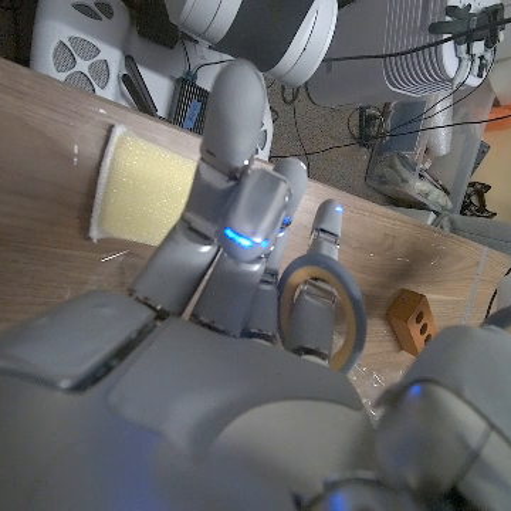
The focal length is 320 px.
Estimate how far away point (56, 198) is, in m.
0.225
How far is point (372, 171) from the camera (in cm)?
156.0
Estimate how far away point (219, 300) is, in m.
0.092
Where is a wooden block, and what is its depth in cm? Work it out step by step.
Pixel: (408, 314)
Edge pixels: (394, 329), (430, 313)
Apparent size = √((430 − 394)² + (329 − 313)²) = 39 px
Actual size ≈ 6.3 cm
Distance = focal length × actual size ÷ apparent size = 320 × 6.3 ÷ 39 = 51.7 cm
